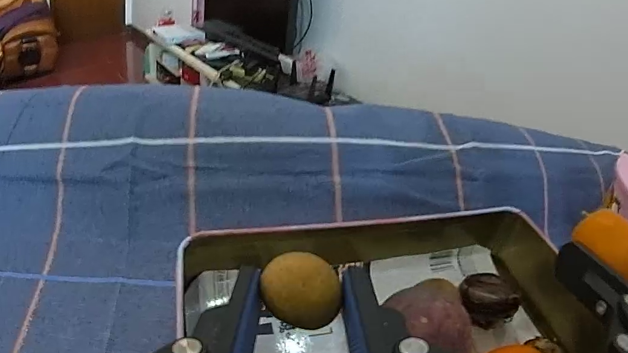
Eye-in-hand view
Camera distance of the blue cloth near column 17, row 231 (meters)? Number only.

0.183

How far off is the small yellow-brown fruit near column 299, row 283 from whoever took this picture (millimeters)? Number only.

107

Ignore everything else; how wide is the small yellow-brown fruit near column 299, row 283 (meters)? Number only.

0.024

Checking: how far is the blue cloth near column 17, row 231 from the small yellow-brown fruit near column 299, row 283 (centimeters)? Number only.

19.4

